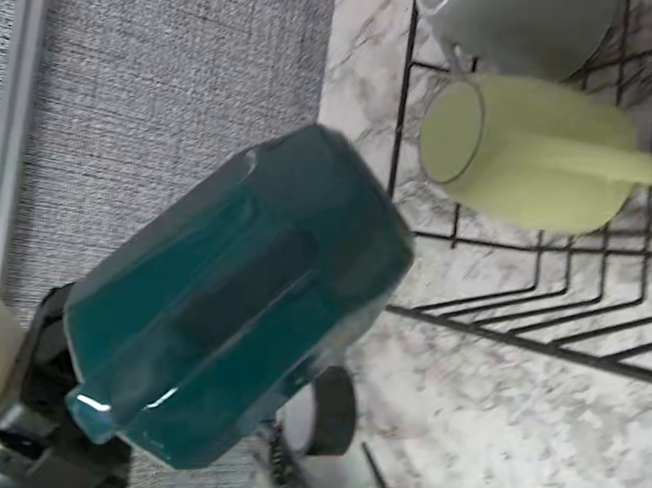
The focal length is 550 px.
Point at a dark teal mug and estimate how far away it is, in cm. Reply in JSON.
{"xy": [232, 294], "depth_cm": 16.2}
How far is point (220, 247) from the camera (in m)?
0.16
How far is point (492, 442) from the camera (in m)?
0.42
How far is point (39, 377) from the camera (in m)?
0.23
